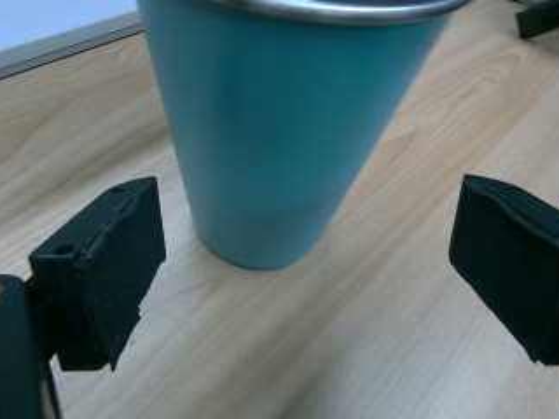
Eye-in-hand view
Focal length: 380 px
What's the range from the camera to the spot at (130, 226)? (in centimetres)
Its depth is about 8.5 cm.

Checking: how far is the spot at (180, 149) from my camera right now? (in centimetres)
Estimated at 11.9 cm.

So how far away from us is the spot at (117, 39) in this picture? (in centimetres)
It's about 24.1 cm away.

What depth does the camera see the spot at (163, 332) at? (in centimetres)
About 13.8 cm from the camera.

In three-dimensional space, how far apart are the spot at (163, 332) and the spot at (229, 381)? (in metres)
About 0.030 m apart.

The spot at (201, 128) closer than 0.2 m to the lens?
yes

